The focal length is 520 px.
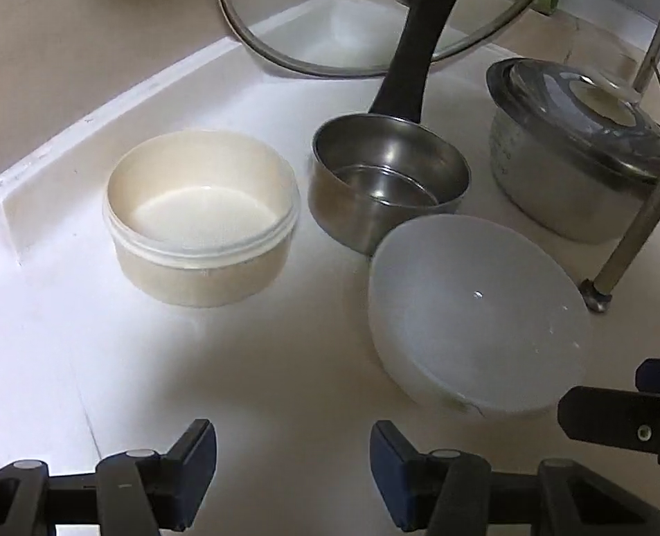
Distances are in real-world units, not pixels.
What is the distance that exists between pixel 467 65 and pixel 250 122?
0.959 ft

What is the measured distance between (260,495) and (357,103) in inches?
15.20

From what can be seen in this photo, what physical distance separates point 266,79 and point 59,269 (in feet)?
0.97

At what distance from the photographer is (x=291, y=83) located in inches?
19.79

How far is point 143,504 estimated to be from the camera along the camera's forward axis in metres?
0.07

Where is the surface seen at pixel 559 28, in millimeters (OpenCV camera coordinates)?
(263, -274, 496)

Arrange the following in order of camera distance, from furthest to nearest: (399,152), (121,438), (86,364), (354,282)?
1. (399,152)
2. (354,282)
3. (86,364)
4. (121,438)

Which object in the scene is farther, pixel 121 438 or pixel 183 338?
pixel 183 338

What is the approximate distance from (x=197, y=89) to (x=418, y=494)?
38.3cm

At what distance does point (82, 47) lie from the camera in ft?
0.92

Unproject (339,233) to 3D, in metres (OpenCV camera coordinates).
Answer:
(0.006, -0.023, 0.345)

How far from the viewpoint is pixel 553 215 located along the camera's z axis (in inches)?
15.40

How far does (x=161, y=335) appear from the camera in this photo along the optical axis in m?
0.28

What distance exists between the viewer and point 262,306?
0.988ft

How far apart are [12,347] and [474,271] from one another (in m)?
0.27

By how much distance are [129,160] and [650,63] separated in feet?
1.61

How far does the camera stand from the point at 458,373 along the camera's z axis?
0.24 meters

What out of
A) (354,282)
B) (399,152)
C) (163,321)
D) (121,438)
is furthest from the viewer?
(399,152)

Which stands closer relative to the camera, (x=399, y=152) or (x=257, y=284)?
(x=257, y=284)

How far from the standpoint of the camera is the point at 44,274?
28.8 cm

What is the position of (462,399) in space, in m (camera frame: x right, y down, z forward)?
(0.057, 0.055, 0.207)

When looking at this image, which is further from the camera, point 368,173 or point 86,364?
point 368,173

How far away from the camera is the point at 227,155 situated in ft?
1.12
